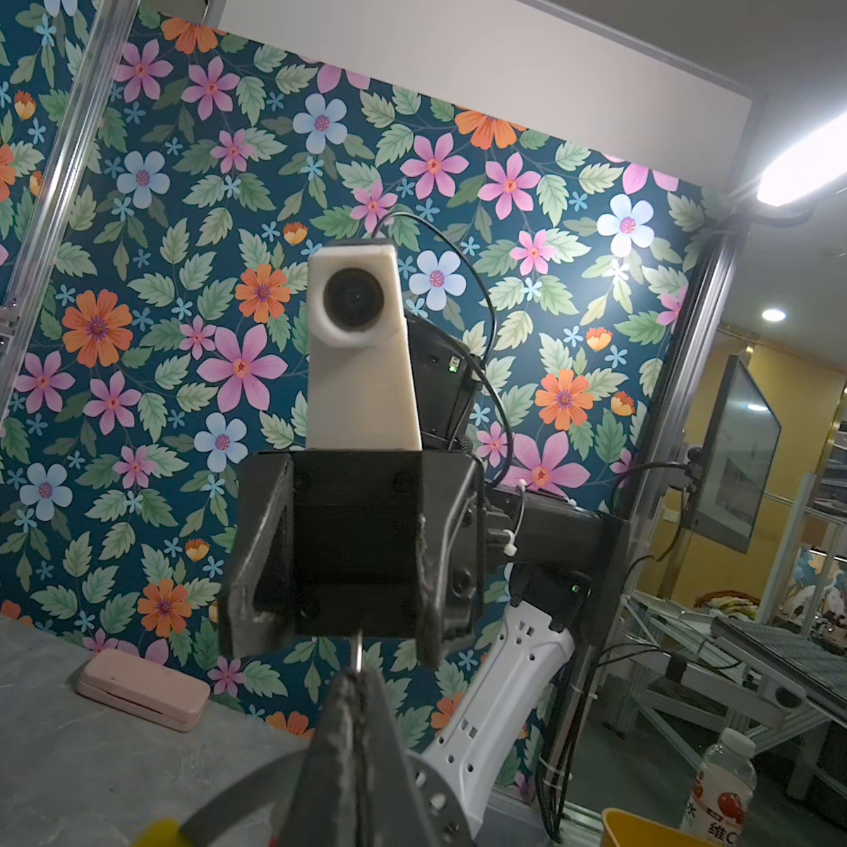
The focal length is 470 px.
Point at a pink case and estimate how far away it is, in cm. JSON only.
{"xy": [130, 683], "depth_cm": 63.0}
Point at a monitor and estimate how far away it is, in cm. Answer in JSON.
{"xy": [742, 430], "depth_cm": 63.9}
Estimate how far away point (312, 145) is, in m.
0.755
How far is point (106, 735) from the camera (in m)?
0.573
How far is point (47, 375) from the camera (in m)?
0.783
